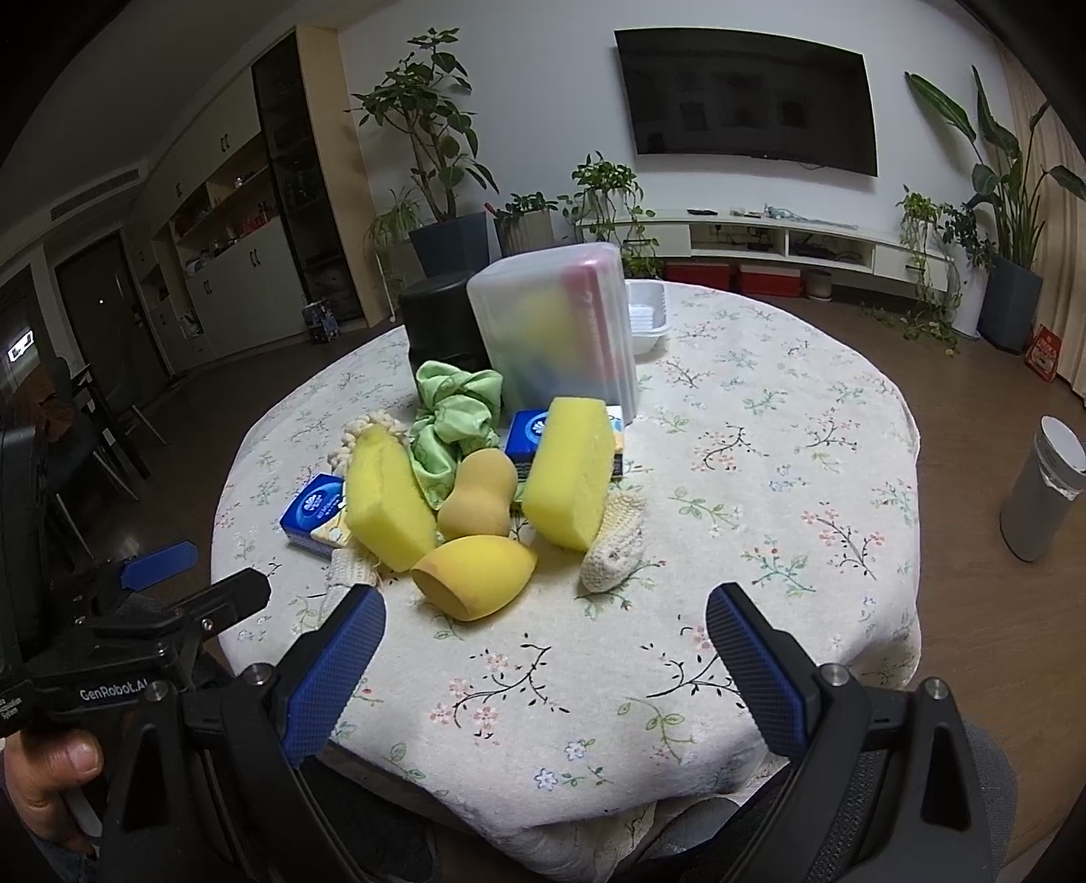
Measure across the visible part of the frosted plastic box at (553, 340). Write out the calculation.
Actual size ≈ 10.0 cm
Edges: (486, 349), (629, 330)
Size in the image = √((629 − 486)² + (349 − 330)²) = 144 px
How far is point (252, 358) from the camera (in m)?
2.679
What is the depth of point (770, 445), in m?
0.256
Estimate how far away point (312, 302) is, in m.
2.372
